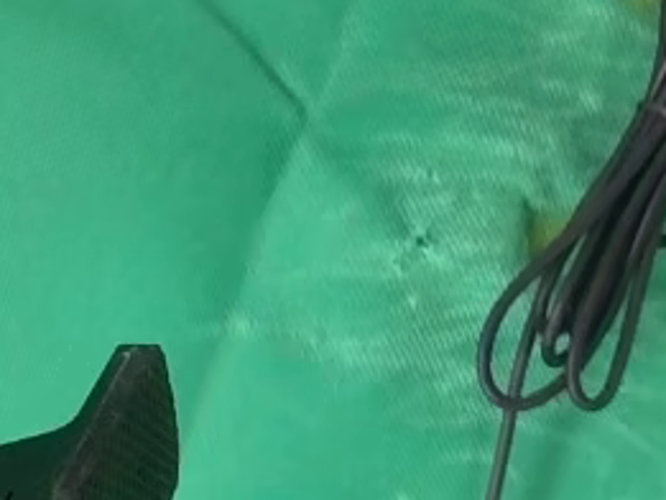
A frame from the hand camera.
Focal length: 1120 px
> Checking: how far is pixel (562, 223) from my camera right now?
24.5 centimeters.
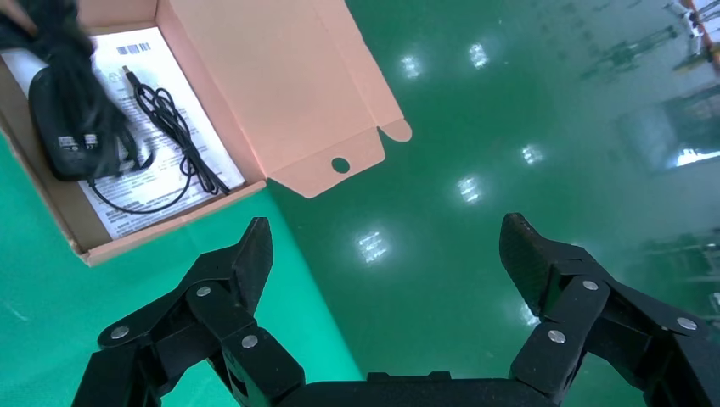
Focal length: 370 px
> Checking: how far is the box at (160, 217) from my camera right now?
38.5 centimeters.
